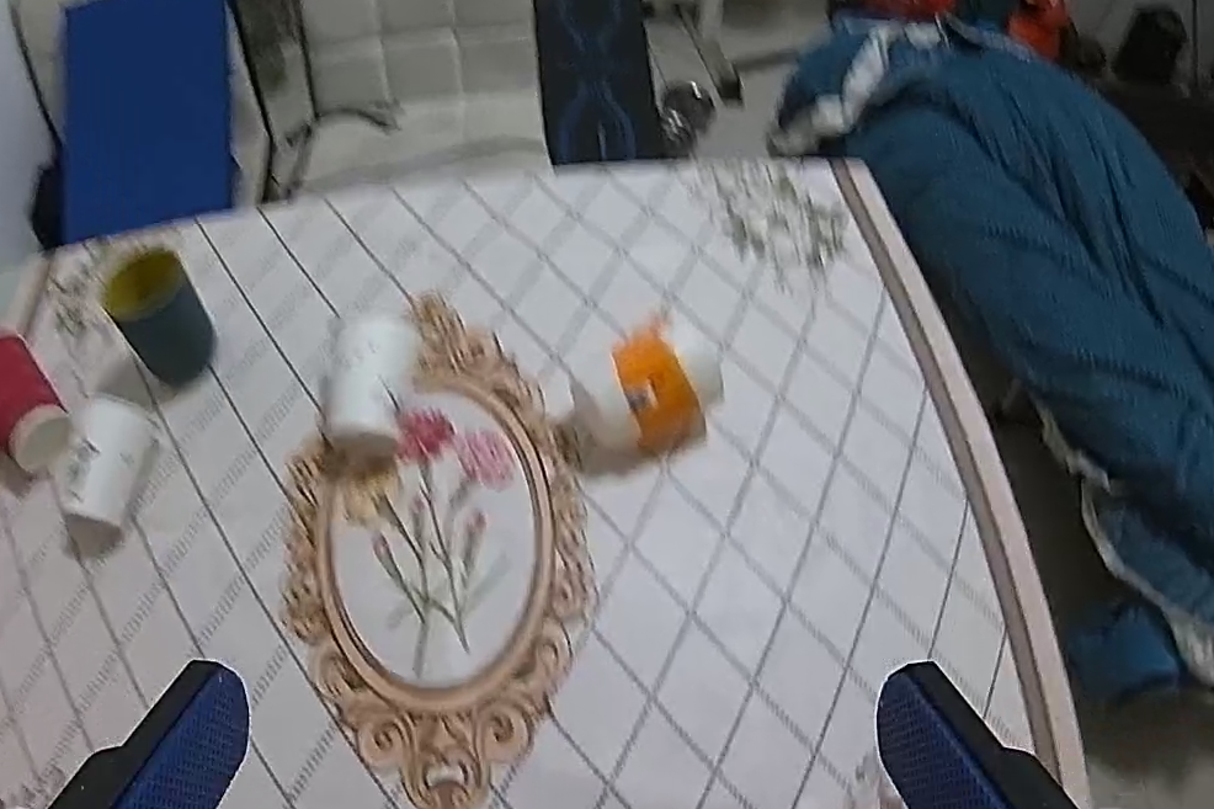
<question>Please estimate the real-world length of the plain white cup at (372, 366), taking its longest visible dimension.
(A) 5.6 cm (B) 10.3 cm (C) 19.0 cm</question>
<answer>B</answer>
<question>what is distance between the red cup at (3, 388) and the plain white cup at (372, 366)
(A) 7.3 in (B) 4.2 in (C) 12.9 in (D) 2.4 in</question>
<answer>C</answer>
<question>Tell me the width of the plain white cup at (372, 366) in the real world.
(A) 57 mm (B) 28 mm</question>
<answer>A</answer>
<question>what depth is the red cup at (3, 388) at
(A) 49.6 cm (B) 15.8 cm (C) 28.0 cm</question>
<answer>A</answer>
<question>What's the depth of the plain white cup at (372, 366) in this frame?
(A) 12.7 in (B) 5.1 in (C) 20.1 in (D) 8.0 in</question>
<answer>C</answer>
